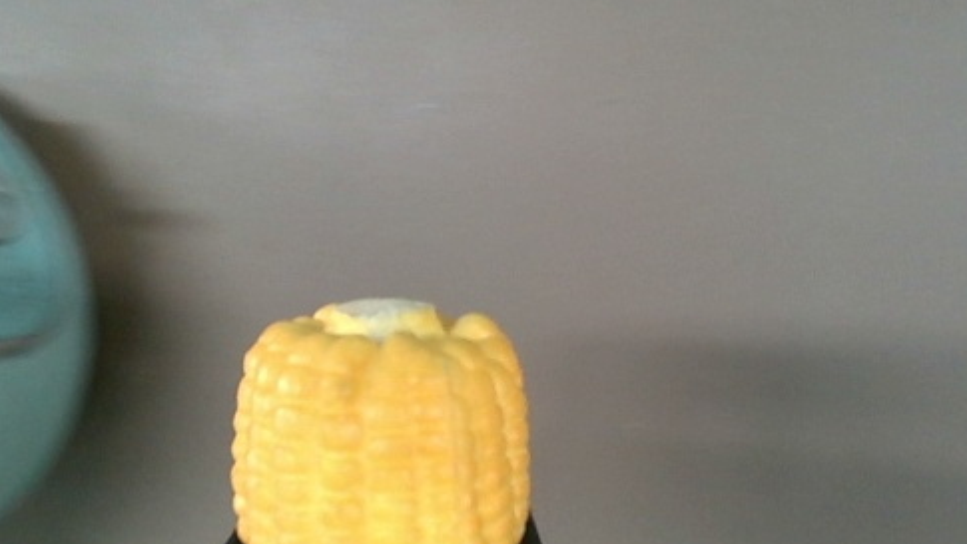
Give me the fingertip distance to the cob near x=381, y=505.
It's 54 millimetres.

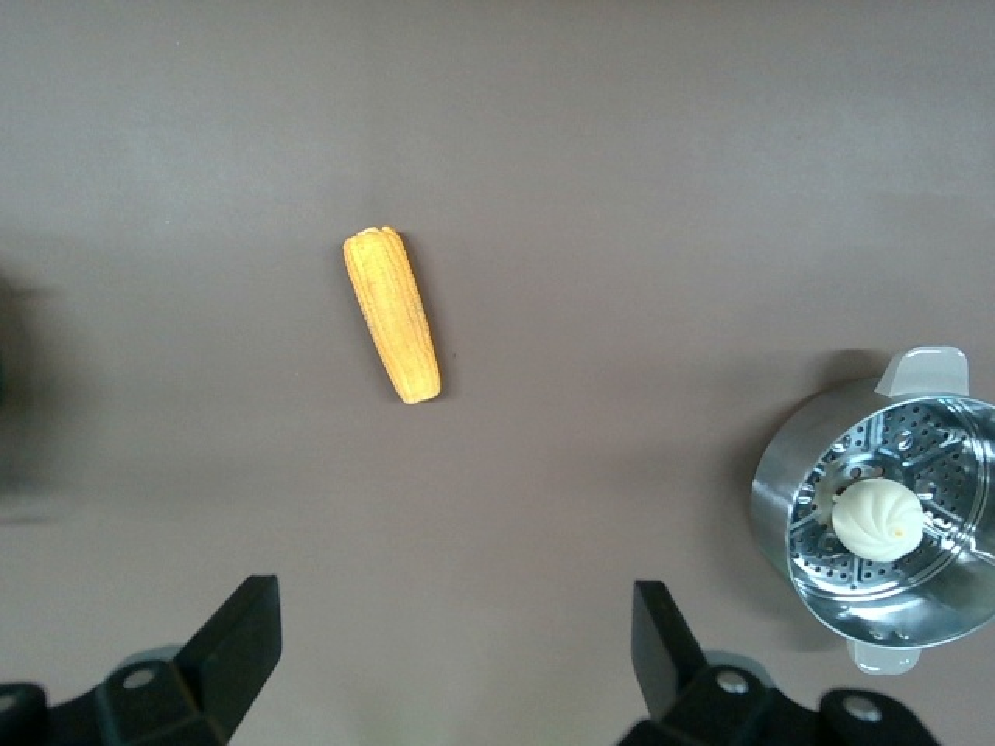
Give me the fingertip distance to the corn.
It's 368 millimetres.

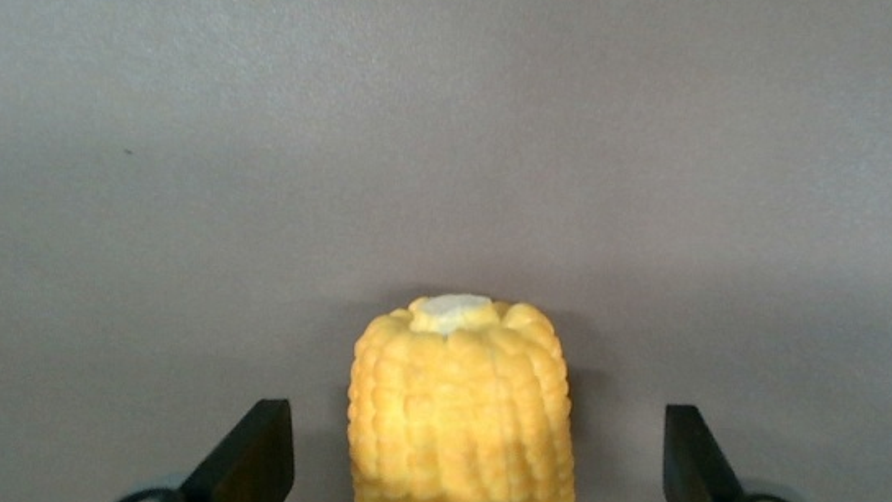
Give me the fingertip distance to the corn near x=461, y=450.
It's 35 millimetres.

